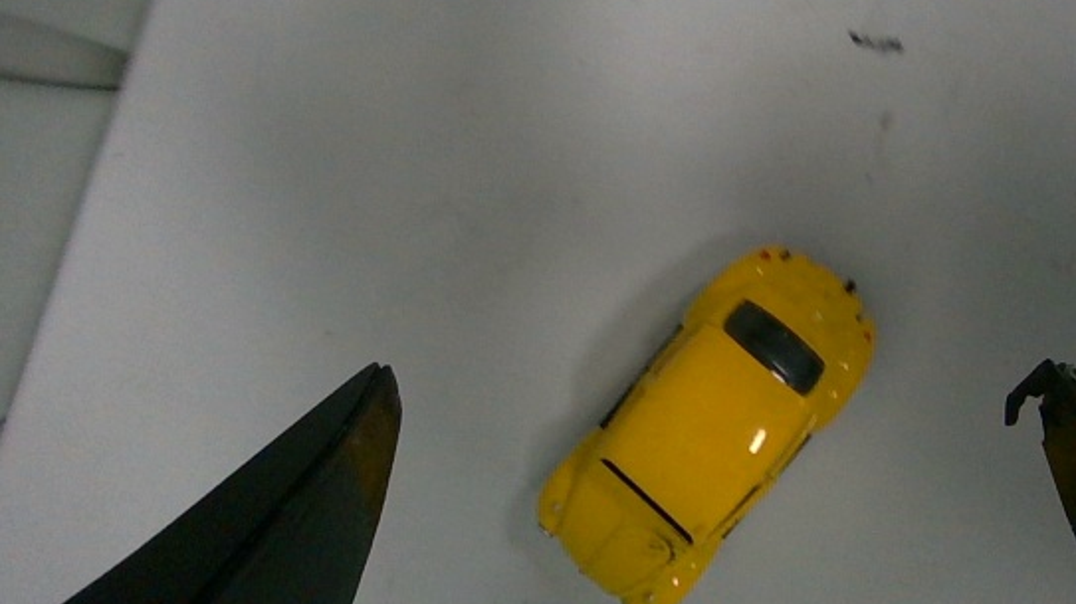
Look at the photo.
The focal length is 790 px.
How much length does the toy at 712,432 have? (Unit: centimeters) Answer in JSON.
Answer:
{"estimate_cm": 9.7}
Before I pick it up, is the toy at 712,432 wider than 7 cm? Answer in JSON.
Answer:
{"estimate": false}
